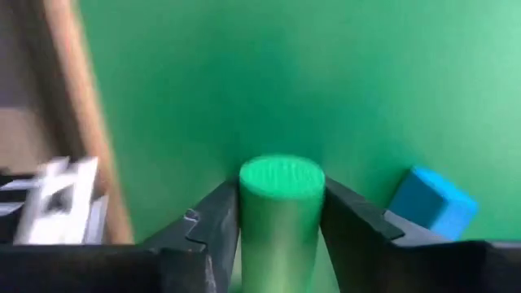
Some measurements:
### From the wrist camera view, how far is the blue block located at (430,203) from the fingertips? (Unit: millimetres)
53

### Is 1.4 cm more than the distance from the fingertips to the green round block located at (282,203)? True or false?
false

